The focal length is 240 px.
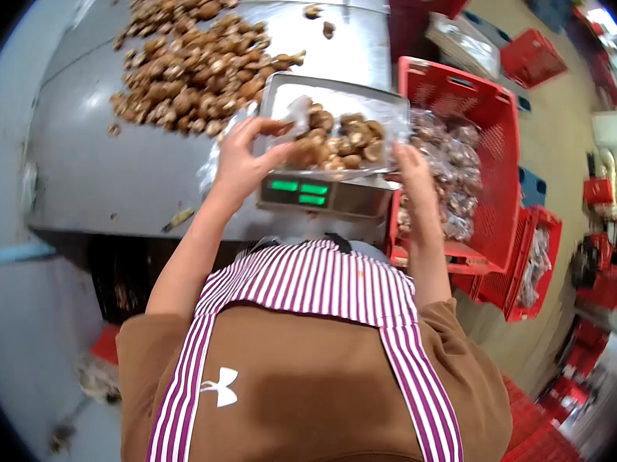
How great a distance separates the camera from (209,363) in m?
0.186

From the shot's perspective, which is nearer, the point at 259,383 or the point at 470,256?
the point at 259,383

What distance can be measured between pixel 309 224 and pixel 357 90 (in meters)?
0.362

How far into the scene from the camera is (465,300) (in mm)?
1637

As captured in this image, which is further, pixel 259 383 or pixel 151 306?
pixel 151 306

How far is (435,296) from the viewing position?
35.2 centimetres

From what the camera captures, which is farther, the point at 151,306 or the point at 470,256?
the point at 470,256

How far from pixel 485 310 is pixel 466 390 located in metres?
2.288

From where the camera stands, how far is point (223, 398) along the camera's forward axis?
15.5cm

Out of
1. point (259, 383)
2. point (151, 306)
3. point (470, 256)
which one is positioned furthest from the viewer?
point (470, 256)

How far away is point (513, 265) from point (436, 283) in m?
0.978

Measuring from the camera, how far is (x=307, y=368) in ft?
0.604

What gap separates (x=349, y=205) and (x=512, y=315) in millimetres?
1108

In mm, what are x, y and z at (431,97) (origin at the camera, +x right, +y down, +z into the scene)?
(436, -482, 662)

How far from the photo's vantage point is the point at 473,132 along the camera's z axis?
688 millimetres

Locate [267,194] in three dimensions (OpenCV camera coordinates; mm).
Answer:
(-100, -89, 573)

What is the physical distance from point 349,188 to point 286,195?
0.154 m

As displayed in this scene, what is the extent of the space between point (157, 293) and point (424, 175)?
45.0 centimetres

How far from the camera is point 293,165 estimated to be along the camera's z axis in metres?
0.422

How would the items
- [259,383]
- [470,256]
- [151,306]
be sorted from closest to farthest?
[259,383] → [151,306] → [470,256]

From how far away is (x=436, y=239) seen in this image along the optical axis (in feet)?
1.123

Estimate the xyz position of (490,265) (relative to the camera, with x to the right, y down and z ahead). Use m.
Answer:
(0.540, 0.105, 0.547)

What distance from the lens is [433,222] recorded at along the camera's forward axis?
33.7cm
